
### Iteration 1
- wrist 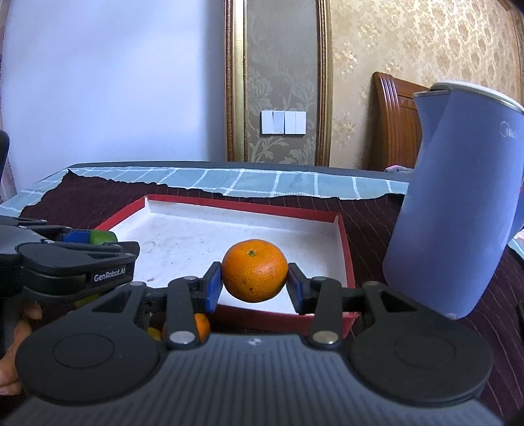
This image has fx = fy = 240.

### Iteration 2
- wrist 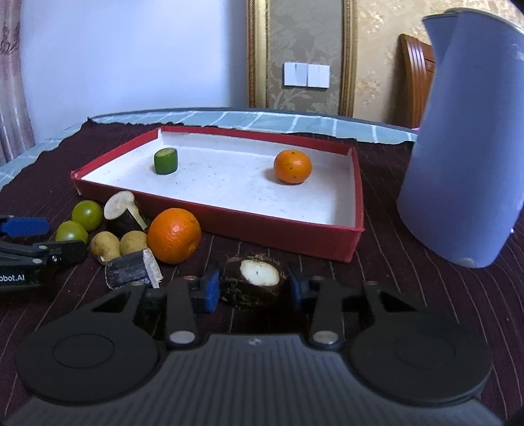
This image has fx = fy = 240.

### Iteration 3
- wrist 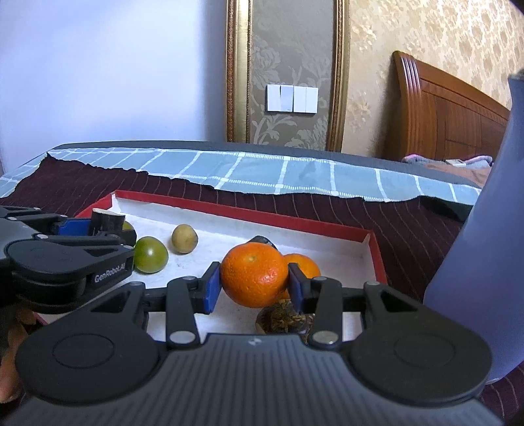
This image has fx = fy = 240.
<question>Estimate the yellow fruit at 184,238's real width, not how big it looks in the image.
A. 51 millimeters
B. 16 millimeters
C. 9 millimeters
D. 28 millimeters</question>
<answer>D. 28 millimeters</answer>
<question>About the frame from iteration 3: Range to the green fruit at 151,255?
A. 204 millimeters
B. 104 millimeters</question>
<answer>A. 204 millimeters</answer>
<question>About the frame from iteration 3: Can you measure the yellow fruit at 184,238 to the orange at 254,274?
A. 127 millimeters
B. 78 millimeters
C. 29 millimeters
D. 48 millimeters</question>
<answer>A. 127 millimeters</answer>
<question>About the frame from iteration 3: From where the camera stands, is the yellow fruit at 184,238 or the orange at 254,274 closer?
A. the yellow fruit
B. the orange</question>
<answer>B. the orange</answer>
